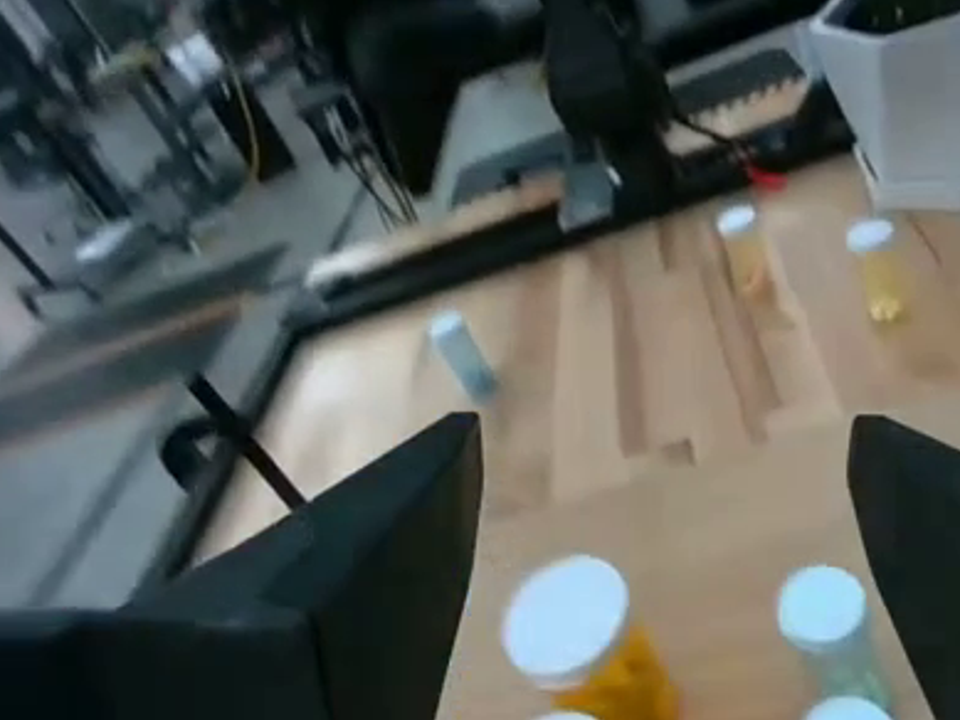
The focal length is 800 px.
Q1. Give the two-axis move, ignoring depth, that centers the gripper on the white cap at (566, 620).
A1. Left 2.1 cm, down 13.2 cm.

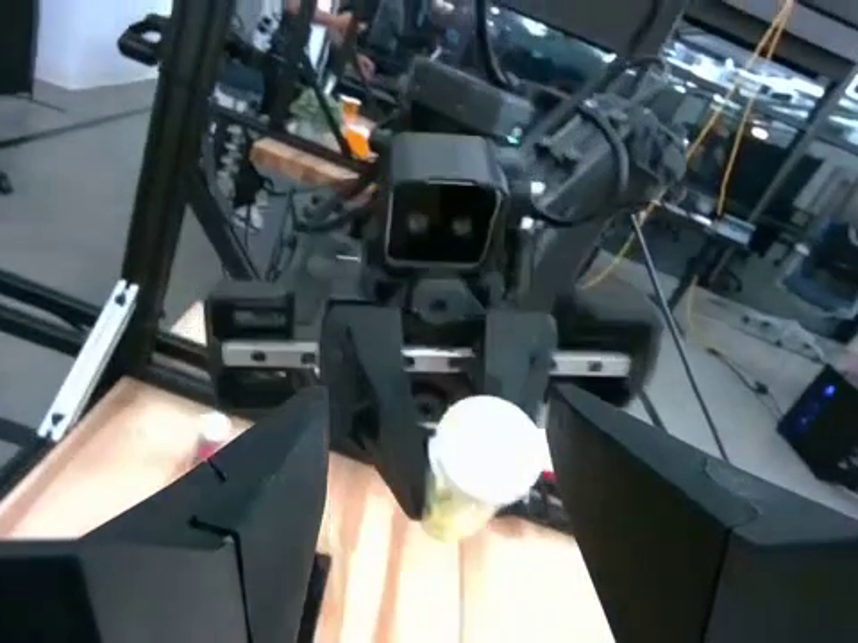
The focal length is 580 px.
Q2. Give the two-axis move, ignoring depth, that centers the gripper on the white cap at (485, 445).
A2. Right 1.2 cm, down 2.6 cm.

